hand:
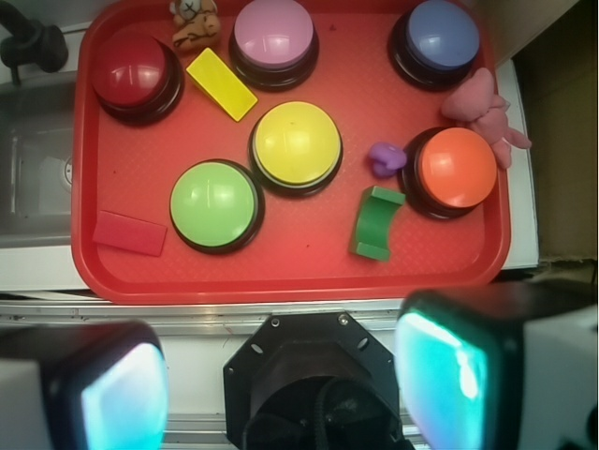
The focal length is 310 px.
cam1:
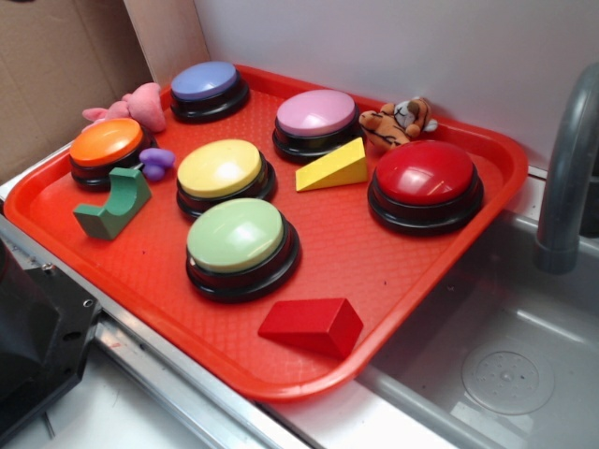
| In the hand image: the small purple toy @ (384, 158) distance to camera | 0.268m |
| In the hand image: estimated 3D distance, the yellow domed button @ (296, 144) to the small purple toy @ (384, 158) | 0.078m |
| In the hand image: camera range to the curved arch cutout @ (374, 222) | 0.279m |
